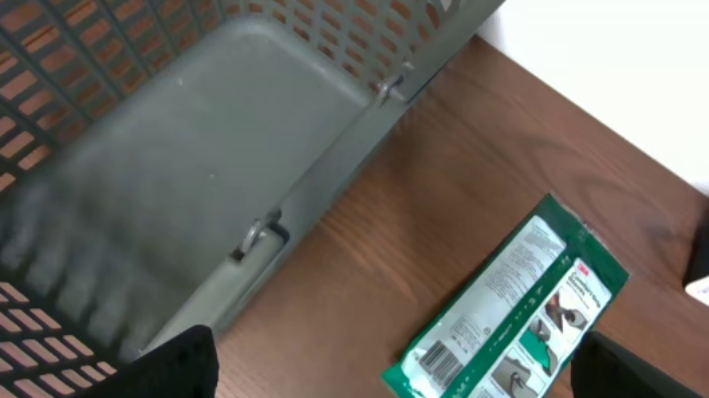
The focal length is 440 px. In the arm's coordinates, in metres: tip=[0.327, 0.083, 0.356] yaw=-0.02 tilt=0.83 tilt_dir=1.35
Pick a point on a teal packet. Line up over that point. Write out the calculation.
Teal packet: at (475, 373)
Going straight down, the gripper lands at: (320, 360)
Offset right in the picture: about 0.149 m
Offset up in the picture: about -0.010 m
Picture right, in the arm's axes = (cos(yaw), sin(yaw)) = (cos(-0.02), sin(-0.02)) = (1.000, -0.020)
Picture up, in the arm's axes = (-sin(yaw), cos(yaw)) = (0.020, 1.000)
Move = offset right * picture right + offset up * picture up = 0.149 * (1.000, -0.020) + (-0.010) * (0.020, 1.000) = (0.149, -0.013) m
Target = tip + move = (0.327, 0.083) + (0.149, -0.013) = (0.476, 0.070) m
Length of the move = sqrt(0.149^2 + (-0.013)^2) = 0.150 m
Lined up already (within 0.02 m)? 0.150 >= 0.02, so no
